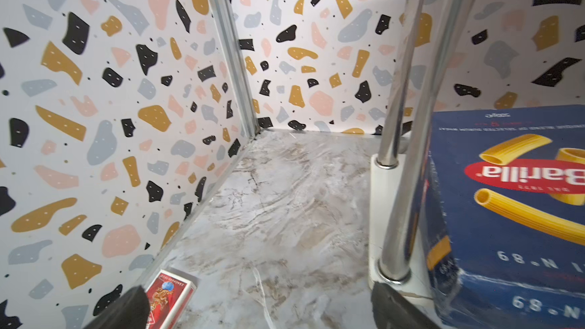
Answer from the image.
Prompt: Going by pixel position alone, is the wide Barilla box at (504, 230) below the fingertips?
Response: No.

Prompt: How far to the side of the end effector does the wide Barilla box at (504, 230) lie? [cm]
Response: Something like 16.8 centimetres right.

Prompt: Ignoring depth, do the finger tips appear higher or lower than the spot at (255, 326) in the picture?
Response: In the picture, the finger tips appear higher than the spot at (255, 326).

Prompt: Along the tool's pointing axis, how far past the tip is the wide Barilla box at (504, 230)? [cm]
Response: 5.8 centimetres along the approach axis.

